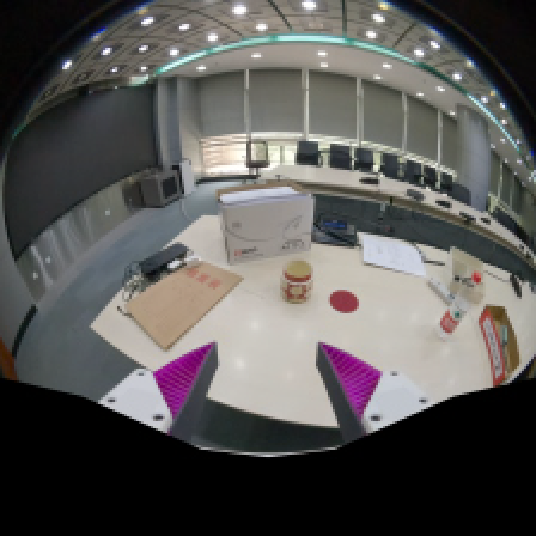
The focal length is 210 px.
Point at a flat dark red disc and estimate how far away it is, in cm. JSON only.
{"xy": [343, 302], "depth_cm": 58.3}
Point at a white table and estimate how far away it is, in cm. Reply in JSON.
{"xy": [252, 336], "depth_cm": 50.0}
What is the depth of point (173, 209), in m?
3.311
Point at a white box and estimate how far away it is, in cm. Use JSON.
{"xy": [266, 221], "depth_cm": 67.6}
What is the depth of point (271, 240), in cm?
72.5
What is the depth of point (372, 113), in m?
3.623
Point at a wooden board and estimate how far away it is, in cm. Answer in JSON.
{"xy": [183, 302], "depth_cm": 58.1}
